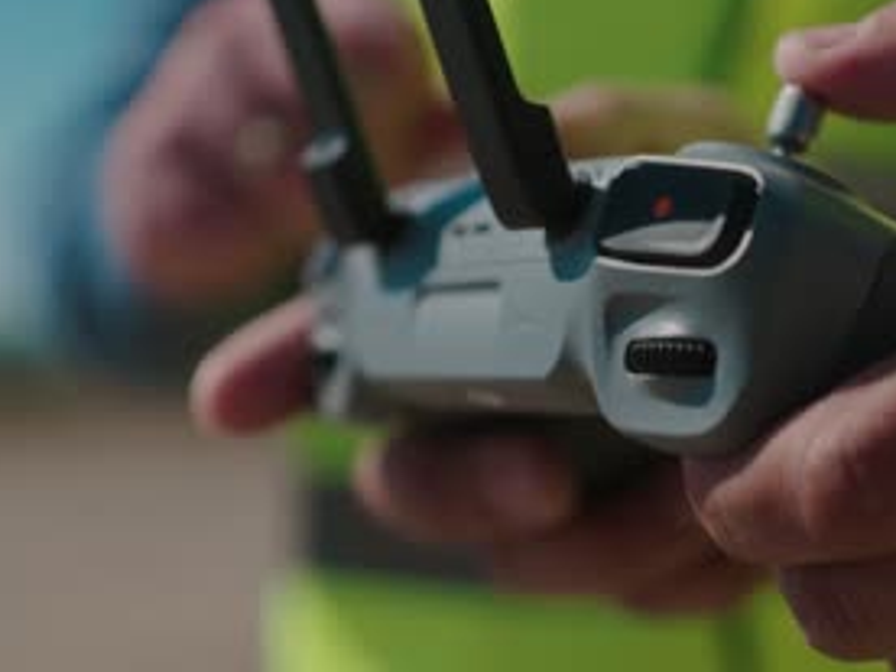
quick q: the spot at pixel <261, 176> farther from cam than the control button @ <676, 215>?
yes
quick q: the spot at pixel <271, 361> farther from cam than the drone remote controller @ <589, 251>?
yes
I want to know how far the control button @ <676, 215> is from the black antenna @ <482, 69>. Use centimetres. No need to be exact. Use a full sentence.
distance from the control button @ <676, 215> to the black antenna @ <482, 69> is roughly 5 centimeters
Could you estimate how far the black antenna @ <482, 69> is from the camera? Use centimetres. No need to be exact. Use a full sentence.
Seen from the camera, the black antenna @ <482, 69> lies at a depth of 62 centimeters.
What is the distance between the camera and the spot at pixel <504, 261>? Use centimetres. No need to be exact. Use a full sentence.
Looking through the camera, the spot at pixel <504, 261> is about 66 centimeters away.
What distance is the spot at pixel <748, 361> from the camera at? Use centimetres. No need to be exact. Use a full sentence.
Along the camera's viewing axis, the spot at pixel <748, 361> is 60 centimeters out.
